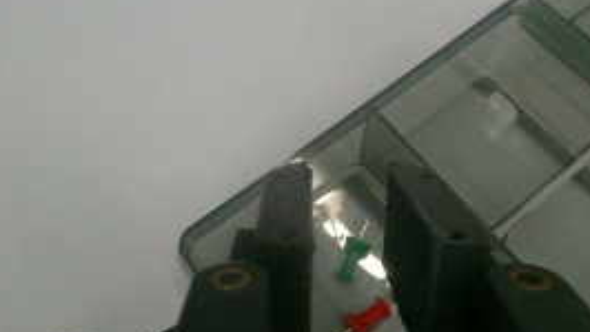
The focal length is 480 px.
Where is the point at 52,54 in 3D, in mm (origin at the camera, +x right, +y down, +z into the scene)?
(-98, -45, 198)

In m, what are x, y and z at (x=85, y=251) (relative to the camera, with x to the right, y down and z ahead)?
(-0.072, 0.029, 0.165)

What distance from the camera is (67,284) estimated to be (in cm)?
16.0

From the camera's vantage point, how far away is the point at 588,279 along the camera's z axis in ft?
0.50

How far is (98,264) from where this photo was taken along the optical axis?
163mm

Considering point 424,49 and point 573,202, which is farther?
point 424,49

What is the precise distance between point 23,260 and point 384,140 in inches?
5.02

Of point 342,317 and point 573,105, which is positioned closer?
point 342,317

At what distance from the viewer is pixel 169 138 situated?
0.18m

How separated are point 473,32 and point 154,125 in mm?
116

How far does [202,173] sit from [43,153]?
6.1 centimetres

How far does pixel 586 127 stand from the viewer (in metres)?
0.17

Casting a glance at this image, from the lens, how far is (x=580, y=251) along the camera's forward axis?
156 mm

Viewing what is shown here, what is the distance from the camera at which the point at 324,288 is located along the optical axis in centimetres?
15.5

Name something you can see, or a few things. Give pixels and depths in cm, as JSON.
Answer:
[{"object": "green push pin", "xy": [351, 255], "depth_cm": 15.7}, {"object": "red push pin", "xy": [369, 317], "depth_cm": 15.0}]

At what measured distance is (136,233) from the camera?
166 mm

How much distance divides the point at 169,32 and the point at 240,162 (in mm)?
66

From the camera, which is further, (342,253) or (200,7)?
(200,7)
